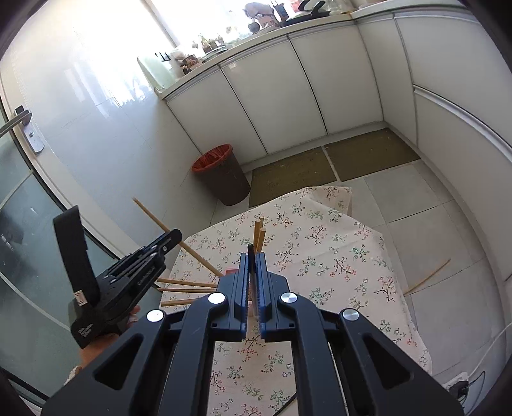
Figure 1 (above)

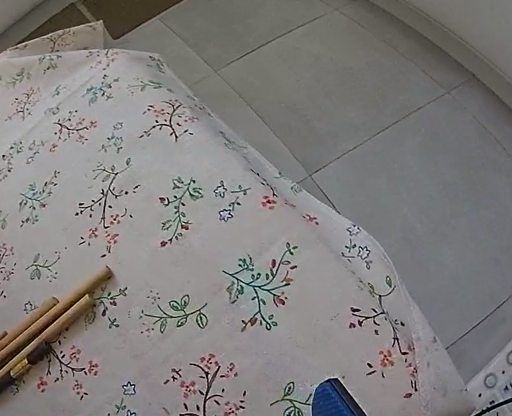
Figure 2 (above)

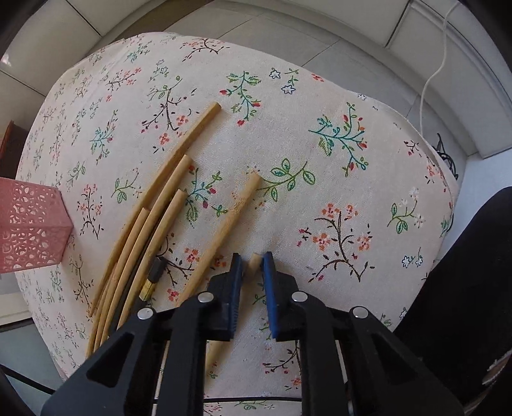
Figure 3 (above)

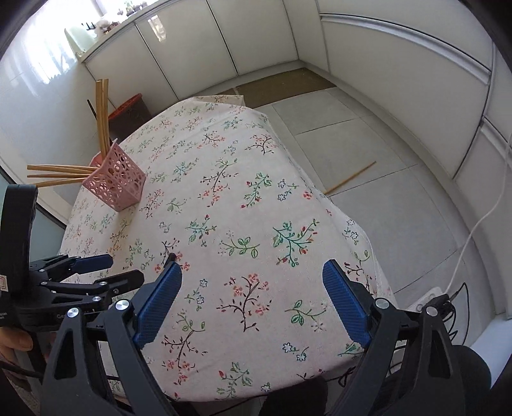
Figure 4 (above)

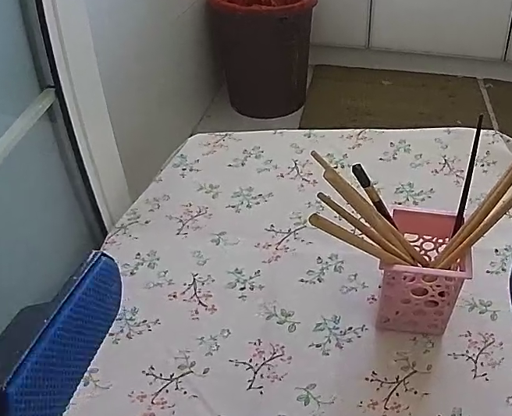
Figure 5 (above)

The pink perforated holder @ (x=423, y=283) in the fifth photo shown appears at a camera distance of 15.3 in.
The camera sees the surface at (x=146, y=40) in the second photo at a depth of 33.2 in.
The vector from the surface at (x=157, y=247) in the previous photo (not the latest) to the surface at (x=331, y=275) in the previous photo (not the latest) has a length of 8.8 in.
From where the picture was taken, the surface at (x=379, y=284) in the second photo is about 9.8 in away.
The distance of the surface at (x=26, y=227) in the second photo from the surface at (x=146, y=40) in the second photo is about 26.9 in.
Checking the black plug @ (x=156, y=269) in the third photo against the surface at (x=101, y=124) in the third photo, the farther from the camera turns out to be the surface at (x=101, y=124) in the third photo.
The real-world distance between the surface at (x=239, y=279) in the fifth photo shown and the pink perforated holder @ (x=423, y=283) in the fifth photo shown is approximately 7.9 in.
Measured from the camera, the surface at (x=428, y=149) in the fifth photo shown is 24.8 in away.
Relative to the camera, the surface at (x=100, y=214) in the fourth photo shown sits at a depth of 13.5 in.
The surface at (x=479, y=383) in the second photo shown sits 14.8 in from the camera.
